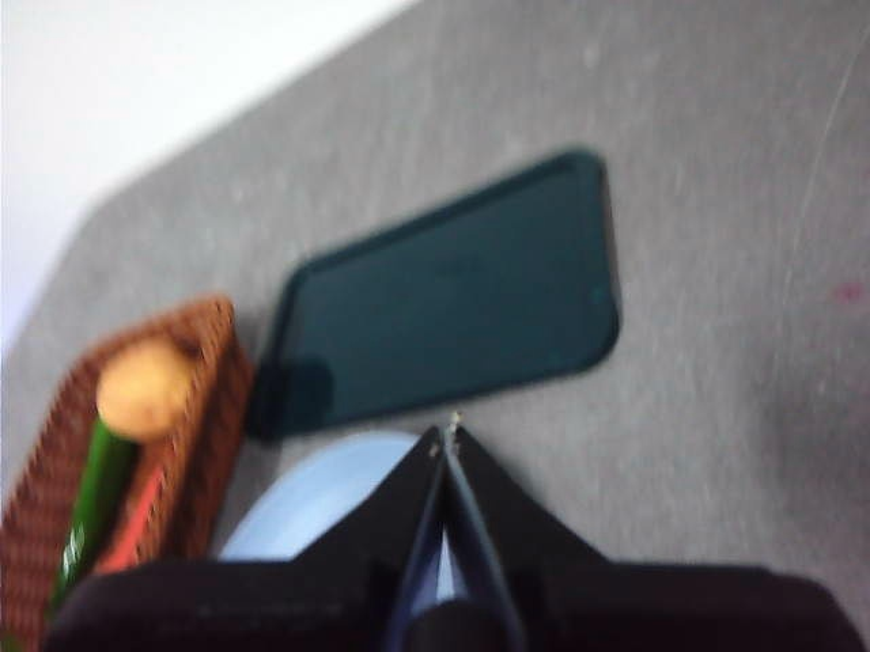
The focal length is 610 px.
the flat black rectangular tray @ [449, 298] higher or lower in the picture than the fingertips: higher
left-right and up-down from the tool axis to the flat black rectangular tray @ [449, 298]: right: 0.2 cm, down: 5.0 cm
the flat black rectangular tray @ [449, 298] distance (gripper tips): 25.9 cm
